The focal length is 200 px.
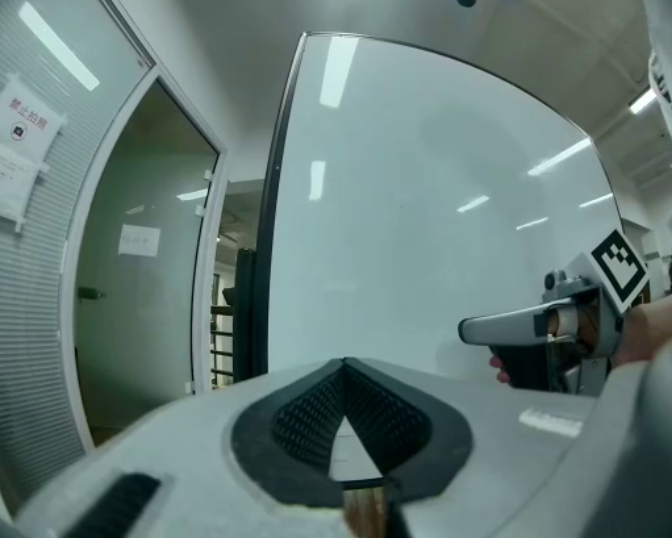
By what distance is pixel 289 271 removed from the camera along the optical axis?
0.23 meters

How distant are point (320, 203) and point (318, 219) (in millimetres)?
21

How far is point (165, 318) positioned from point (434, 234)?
1.55 m

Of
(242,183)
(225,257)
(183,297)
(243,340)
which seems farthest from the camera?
(225,257)

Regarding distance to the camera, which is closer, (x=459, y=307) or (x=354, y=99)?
(x=459, y=307)

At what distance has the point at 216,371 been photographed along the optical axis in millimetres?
1402

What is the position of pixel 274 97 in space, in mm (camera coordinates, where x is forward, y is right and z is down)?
(1430, -566, -1570)

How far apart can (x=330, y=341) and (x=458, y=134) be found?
0.39m

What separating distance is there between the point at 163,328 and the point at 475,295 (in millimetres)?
1593

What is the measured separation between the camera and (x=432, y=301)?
23.4 cm

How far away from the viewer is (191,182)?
1231 mm

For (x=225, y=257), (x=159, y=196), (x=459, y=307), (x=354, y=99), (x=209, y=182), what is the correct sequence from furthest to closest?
(x=225, y=257) > (x=209, y=182) > (x=159, y=196) > (x=354, y=99) > (x=459, y=307)

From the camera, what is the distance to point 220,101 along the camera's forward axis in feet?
3.90

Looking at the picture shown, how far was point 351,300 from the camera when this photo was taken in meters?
0.23

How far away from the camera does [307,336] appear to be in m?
0.22

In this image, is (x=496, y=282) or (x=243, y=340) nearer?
(x=243, y=340)

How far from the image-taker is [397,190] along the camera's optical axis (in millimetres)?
250

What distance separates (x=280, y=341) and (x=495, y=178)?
1.347 ft

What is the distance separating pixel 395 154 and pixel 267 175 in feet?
0.60

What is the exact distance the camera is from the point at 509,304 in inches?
9.39

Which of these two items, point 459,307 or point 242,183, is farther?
point 242,183

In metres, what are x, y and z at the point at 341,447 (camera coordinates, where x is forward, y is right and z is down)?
(0.200, 0.007, 0.225)

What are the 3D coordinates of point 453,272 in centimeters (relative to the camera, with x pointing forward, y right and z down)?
(24.0, 15.4, 0.6)
